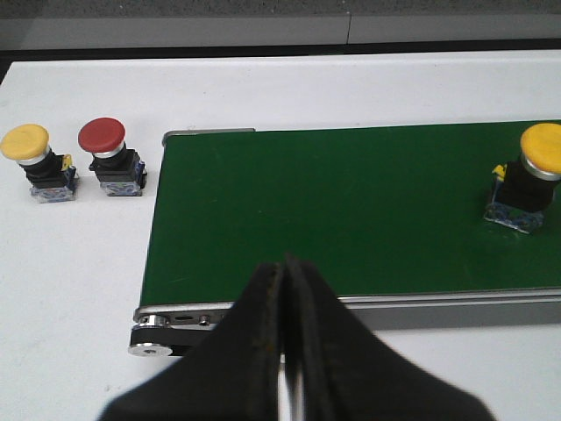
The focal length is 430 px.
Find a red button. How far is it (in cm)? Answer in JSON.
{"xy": [102, 135], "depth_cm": 36.2}
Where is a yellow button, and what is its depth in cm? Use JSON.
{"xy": [24, 142], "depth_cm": 35.8}
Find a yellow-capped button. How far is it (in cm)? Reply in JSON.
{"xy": [540, 142], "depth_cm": 27.8}
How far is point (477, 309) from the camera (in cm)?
34.5
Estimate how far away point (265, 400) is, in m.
0.063
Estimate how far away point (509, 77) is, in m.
0.502
